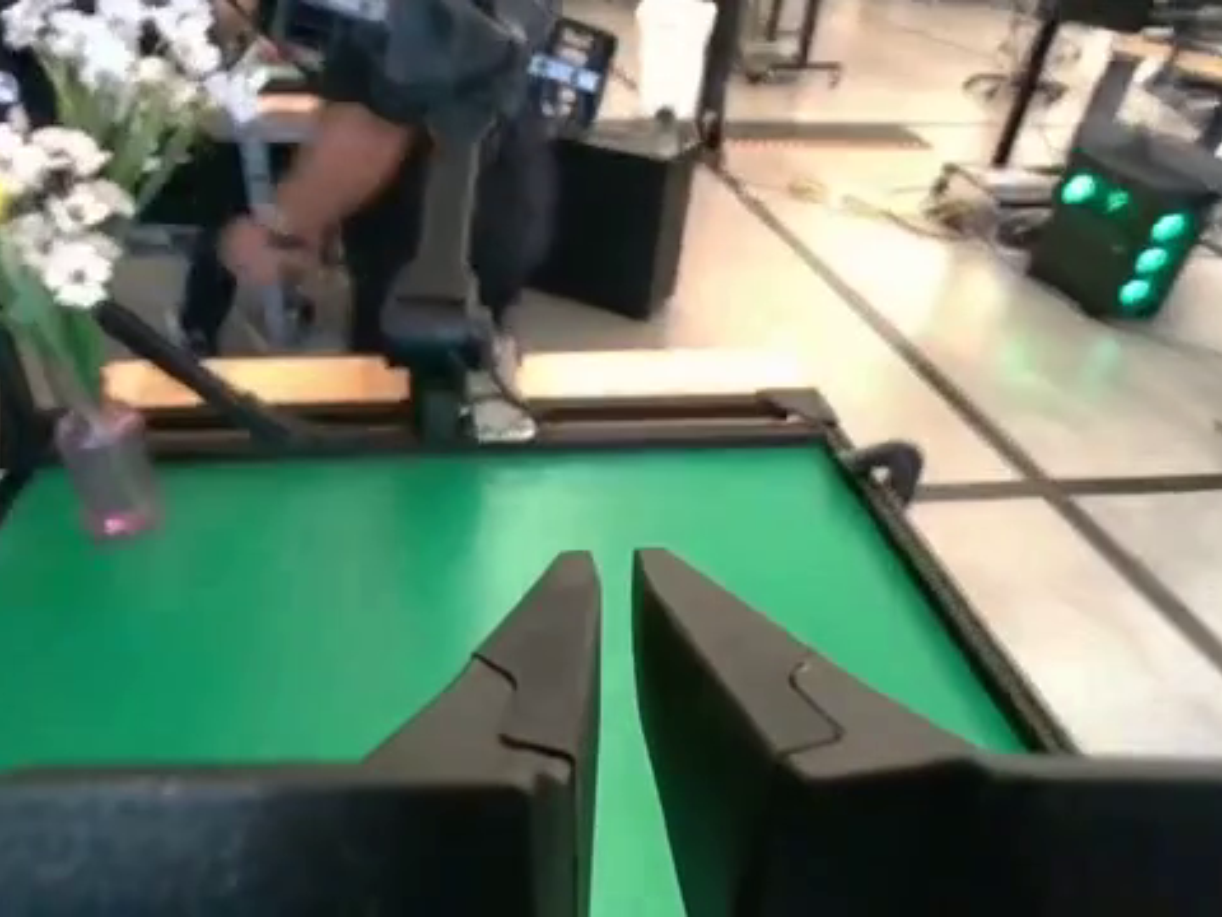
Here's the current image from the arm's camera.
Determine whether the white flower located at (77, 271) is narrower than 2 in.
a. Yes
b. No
a.
